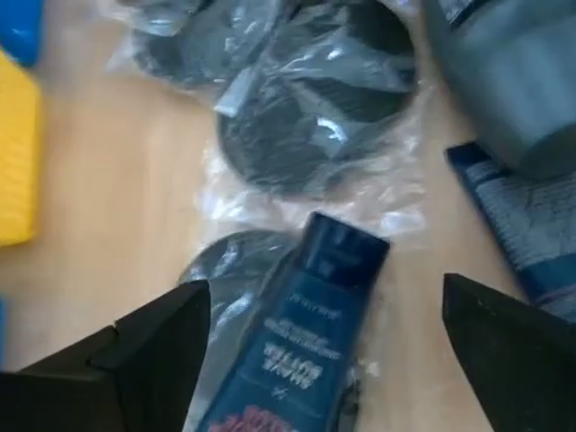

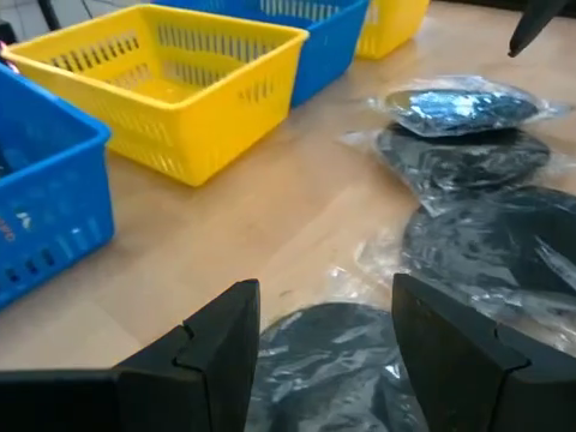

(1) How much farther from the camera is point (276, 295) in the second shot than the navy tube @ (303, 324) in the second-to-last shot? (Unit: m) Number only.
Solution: 0.026
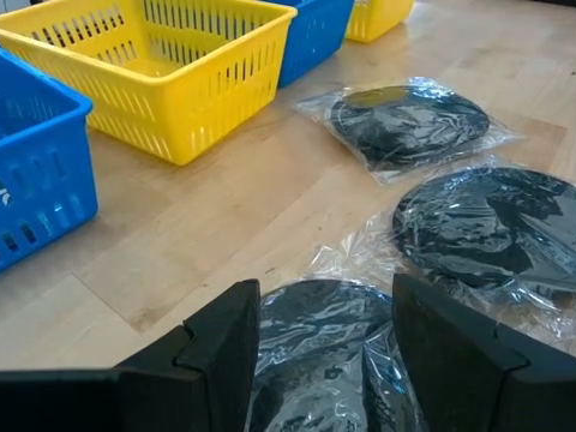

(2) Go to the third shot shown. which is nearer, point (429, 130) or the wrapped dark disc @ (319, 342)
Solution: wrapped dark disc @ (319, 342)
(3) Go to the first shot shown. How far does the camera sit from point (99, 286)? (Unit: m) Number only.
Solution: 0.174
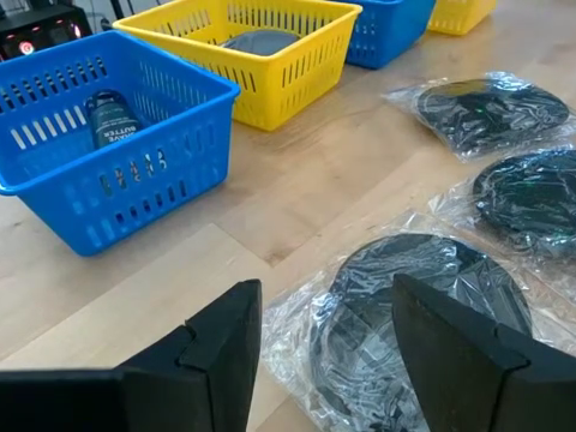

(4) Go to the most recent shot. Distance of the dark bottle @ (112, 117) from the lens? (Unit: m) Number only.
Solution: 0.249
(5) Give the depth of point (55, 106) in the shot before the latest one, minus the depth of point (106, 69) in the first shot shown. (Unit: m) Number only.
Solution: -0.040
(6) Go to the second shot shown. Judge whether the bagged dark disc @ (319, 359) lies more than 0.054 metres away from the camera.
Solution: Yes
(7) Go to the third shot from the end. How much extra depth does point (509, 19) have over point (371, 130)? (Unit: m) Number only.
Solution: 0.164
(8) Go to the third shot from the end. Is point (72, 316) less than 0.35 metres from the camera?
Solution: Yes
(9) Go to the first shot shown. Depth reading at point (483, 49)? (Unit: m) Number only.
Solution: 0.121
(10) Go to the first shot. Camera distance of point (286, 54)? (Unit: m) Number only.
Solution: 0.168
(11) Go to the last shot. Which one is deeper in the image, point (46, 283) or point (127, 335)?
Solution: point (46, 283)
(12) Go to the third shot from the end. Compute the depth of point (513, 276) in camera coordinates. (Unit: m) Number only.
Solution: 0.151
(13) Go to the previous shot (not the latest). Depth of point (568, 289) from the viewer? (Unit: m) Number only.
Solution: 0.142
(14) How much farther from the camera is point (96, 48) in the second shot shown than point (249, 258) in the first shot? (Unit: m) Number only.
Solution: 0.113
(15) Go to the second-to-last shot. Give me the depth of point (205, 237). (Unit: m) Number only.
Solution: 0.172
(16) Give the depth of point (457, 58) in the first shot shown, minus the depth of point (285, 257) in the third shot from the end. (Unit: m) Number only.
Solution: -0.044
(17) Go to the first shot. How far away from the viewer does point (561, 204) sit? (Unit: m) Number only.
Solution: 0.127
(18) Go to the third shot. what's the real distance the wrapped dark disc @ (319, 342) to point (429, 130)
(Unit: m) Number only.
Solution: 0.154
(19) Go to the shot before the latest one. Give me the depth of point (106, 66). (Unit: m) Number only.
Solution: 0.177
